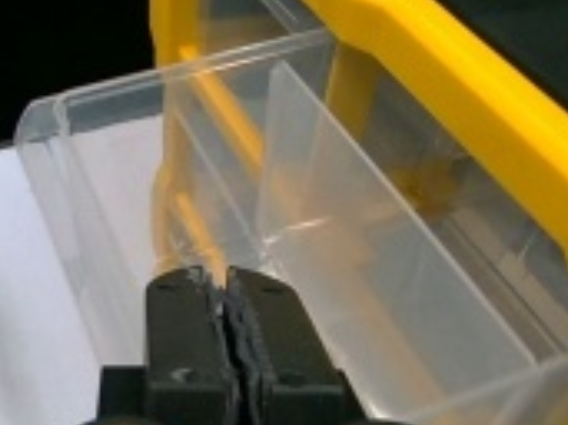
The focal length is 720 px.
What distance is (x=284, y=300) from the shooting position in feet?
0.352

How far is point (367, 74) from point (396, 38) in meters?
0.043

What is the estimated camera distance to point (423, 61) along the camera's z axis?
0.187m

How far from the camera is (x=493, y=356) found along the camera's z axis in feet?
0.542

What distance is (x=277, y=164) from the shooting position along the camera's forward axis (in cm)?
23.6

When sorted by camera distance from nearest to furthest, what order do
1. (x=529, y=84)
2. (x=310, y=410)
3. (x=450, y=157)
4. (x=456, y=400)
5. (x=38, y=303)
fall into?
(x=310, y=410) < (x=456, y=400) < (x=529, y=84) < (x=450, y=157) < (x=38, y=303)

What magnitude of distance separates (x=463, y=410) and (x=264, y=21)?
0.188 m

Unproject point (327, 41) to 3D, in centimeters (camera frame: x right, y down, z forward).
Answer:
(1.1, -4.9, 22.0)

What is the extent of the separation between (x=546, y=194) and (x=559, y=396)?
4.2cm

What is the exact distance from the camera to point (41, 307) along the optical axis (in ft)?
1.616

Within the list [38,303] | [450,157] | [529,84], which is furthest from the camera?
[38,303]

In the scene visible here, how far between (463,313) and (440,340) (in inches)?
0.65

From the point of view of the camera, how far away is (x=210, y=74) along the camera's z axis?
205mm

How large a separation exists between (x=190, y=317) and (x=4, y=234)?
0.480m

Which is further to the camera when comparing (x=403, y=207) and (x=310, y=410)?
(x=403, y=207)

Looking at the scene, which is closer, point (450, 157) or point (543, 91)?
point (543, 91)

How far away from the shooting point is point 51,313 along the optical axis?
49.1cm

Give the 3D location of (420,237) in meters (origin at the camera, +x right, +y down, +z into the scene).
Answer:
(0.030, 0.006, 0.175)

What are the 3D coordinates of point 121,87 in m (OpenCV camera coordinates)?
(-0.044, -0.034, 0.194)

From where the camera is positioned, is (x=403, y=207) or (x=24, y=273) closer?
(x=403, y=207)

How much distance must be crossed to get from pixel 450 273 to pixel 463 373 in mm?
27

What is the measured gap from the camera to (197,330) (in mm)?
92

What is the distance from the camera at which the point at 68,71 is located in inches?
36.00
